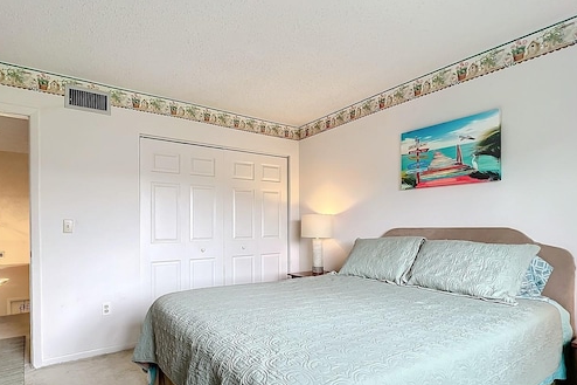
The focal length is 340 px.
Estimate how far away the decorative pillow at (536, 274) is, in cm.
205.5
